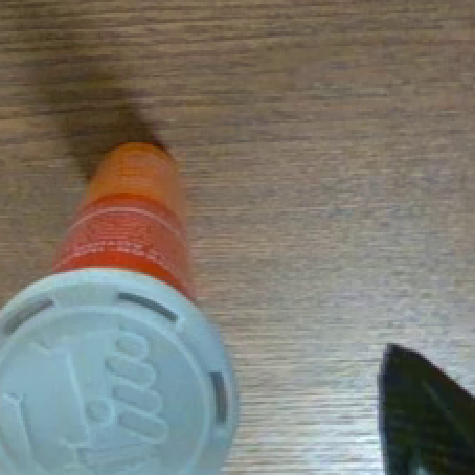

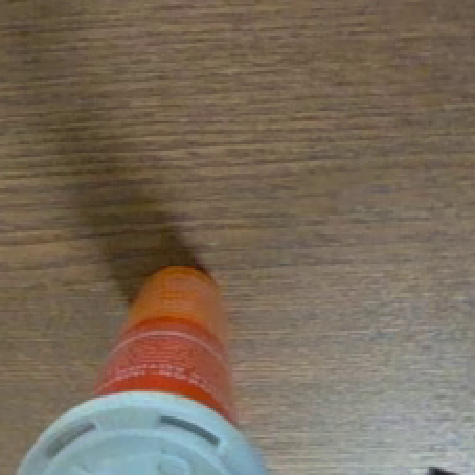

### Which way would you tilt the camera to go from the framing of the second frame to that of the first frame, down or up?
down

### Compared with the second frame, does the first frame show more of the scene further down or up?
down

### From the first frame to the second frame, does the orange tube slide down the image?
yes

